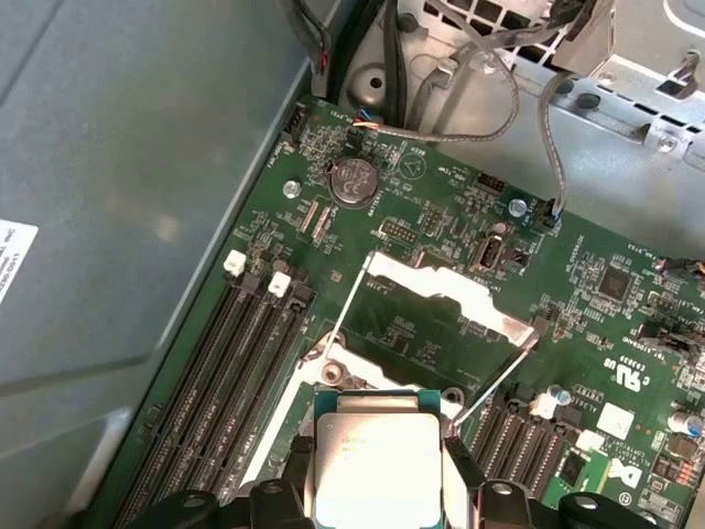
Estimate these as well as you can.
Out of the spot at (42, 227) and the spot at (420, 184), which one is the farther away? The spot at (420, 184)
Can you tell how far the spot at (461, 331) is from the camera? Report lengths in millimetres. 188 mm
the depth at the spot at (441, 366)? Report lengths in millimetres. 187 mm
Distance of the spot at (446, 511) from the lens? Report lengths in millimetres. 135 mm
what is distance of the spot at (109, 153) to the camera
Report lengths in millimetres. 103 mm
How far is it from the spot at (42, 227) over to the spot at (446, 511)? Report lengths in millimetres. 135 mm
